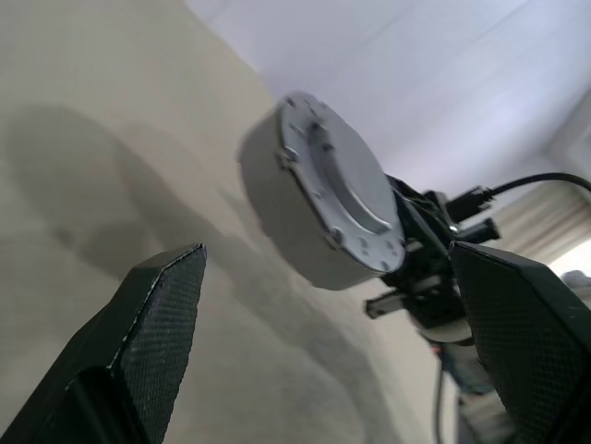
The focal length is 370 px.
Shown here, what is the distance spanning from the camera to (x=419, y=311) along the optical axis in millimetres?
223

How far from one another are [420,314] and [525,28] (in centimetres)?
103.4

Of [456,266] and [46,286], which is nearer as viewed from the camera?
[456,266]

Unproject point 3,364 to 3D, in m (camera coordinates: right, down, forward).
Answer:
(-0.082, 0.040, 0.101)

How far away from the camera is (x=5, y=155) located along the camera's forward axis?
14.0cm

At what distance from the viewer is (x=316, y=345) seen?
27.4 cm

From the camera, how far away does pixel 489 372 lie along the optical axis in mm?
84

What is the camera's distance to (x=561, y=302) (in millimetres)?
65

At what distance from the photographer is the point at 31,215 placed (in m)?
0.14

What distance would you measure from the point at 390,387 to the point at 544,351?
326 mm

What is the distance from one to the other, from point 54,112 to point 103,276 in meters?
0.09

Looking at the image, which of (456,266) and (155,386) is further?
(456,266)

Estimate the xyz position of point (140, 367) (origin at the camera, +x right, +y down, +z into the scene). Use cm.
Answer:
(-2.7, 2.5, 6.3)

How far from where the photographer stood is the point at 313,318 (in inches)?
11.76

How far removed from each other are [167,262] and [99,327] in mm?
20

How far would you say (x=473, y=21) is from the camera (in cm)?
86.6

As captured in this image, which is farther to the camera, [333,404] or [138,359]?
[333,404]

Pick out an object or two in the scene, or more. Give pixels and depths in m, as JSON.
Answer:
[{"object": "lid", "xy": [338, 191], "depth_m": 0.144}]
